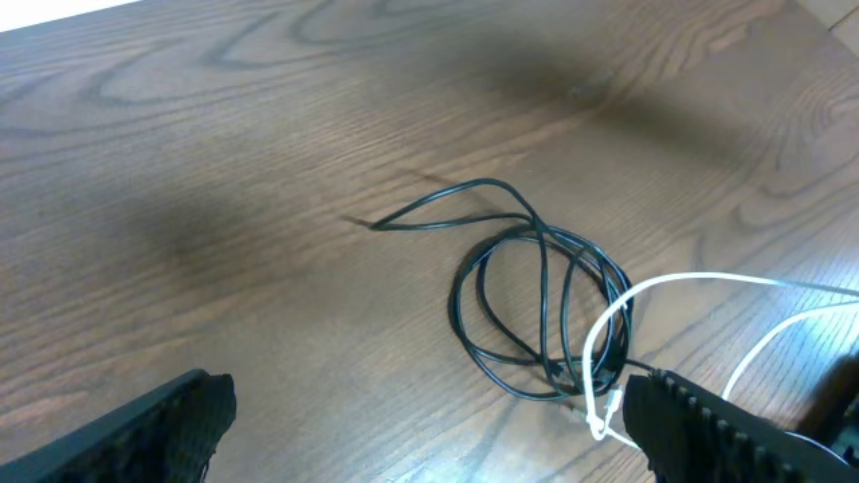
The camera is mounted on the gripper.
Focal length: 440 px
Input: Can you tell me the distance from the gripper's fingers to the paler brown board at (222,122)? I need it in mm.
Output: I'd put it at 406 mm.
